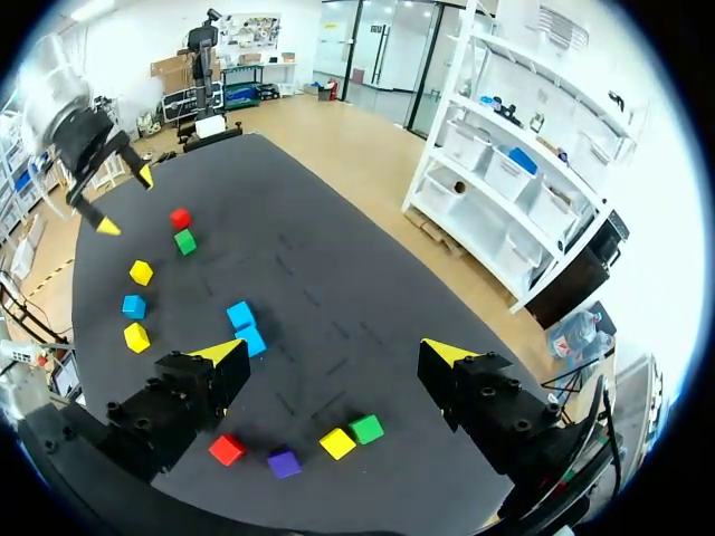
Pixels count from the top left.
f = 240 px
[request] Point (219, 212) or point (356, 92), farther from camera?
[reply] Point (356, 92).
[request] Which is nearer to the camera, would you say: point (206, 236) or point (494, 289)?
[reply] Point (206, 236).
[request] How far does the camera sit from point (464, 273) (meters)?
[reply] Around 1.43 m.
[request] What's the distance from my viewpoint to point (322, 83) (meters)?
[reply] Around 3.33 m.
